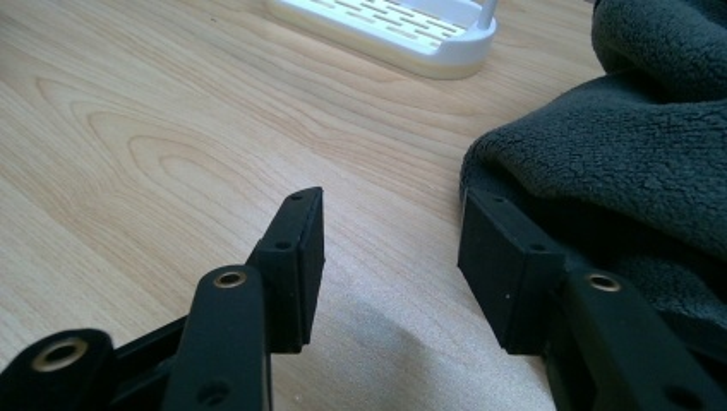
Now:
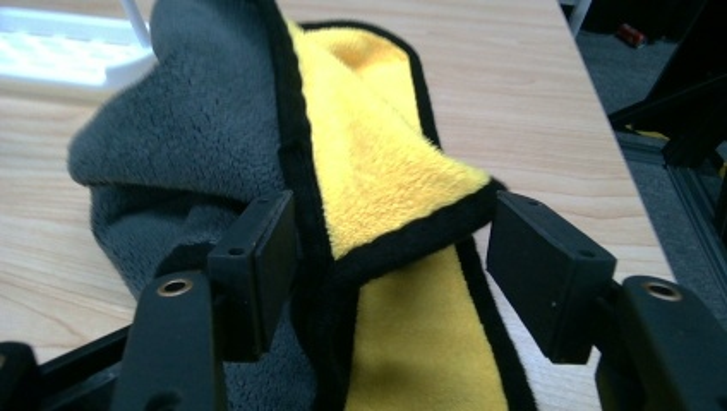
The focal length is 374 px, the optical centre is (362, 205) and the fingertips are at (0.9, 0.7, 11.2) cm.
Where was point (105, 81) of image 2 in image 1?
[434, 52]
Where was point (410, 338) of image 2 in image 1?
out of view
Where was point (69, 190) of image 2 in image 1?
[408, 165]
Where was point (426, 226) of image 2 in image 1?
out of view
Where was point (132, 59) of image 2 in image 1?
[472, 37]
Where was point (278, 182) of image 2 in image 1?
out of view
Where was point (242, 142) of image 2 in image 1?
out of view
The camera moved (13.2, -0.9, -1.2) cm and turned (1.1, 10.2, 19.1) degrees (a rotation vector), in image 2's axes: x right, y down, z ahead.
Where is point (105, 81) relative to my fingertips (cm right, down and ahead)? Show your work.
Match in image 1: (434, 52)
Lens distortion: small
With the camera's turn undone = (434, 52) rotated by (-1.1, -10.2, -19.1) degrees = (316, 57)
Shift in x = 316 - 105 = 211 px
Pixels from centre = 316 - 362 = -46 px
Depth = (focal length * move right - pixels from centre * move ahead) / shift = (374 * 13.2 - (-46) * (-1.2)) / 211 = (4936.8 - 55.2) / 211 = 4881.6 / 211 = 23.1 cm
Right of the camera ~ -16.1 cm
Down from the camera ~ -7.8 cm
Offset = (right, down, depth) - fingertips = (-16.1, -7.8, 23.1) - (0.9, 0.7, 11.2) = (-17.0, -8.5, 11.9) cm
Between the fingers? no
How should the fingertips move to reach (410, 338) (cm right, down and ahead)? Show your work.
Match in image 1: out of view, so can't triangulate
Estimated depth ~ 11.1 cm
Right of the camera = (x - centre x) * depth / focal length = (410 - 362) * 11.1 / 374 = 1.4 cm
Down from the camera = (y - centre y) * depth / focal length = (338 - 205) * 11.1 / 374 = 3.9 cm
Offset = (right, down, depth) - fingertips = (1.4, 3.9, 11.1) - (0.9, 0.7, 11.2) = (0.5, 3.2, -0.1) cm
Between the fingers? no
